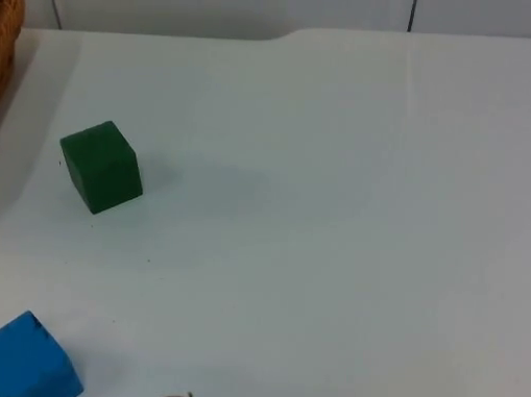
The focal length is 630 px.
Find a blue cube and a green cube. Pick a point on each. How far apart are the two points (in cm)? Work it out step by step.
Blue cube: at (23, 370), depth ≈ 40.2 cm
Green cube: at (100, 166), depth ≈ 51.4 cm
Gap across the image ≈ 15.0 cm
Depth gap = 51.4 - 40.2 = 11.2 cm
Total distance = √(gap across the image² + depth gap²) = √(15.0² + 11.2²) = 18.7 cm
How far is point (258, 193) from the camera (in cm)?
55.8
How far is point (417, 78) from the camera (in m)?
0.648
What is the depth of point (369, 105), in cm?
62.5
